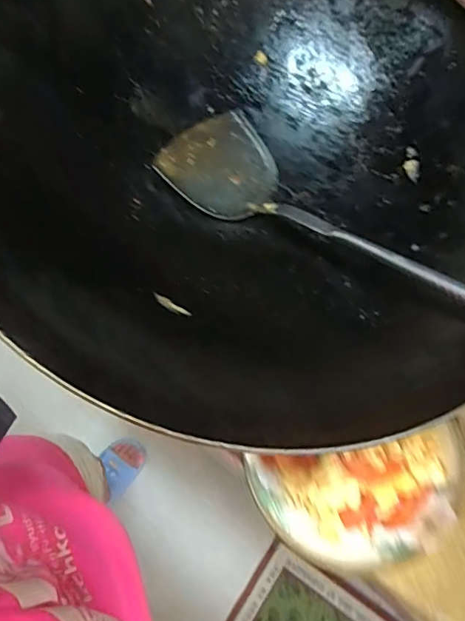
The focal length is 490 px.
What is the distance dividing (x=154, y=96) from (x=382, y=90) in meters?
0.21

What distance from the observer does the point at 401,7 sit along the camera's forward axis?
45.8 centimetres

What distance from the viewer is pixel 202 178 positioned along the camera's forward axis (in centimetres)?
44.3

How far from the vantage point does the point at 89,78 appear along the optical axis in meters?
0.40

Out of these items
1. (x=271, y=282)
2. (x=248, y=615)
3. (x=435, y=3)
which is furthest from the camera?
(x=248, y=615)

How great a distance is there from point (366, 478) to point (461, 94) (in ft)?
1.15

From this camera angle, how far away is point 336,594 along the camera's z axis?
116.0cm

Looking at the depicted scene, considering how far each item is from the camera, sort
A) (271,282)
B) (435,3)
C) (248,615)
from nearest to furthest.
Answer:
(271,282), (435,3), (248,615)

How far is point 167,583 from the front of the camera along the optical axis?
116.5 cm

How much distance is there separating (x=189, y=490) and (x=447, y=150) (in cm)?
102.4

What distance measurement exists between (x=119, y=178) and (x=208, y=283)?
4.60 inches

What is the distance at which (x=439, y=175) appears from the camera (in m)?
0.44

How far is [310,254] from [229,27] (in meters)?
0.23

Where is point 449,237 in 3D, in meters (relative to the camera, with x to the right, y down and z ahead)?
(0.170, -0.058, 0.407)

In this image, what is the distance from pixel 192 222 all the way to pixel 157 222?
31mm

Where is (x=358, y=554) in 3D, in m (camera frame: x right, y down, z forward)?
(0.110, 0.217, 0.449)

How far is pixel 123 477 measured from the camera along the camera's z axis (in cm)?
116.4

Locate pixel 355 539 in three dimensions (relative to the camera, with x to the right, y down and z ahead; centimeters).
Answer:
(10.8, 20.7, 45.6)

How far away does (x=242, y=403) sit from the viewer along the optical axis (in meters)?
0.28

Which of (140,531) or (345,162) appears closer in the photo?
(345,162)

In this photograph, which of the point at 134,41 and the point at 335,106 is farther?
the point at 335,106

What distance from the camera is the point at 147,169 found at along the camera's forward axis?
42.4 cm

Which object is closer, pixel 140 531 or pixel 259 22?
pixel 259 22
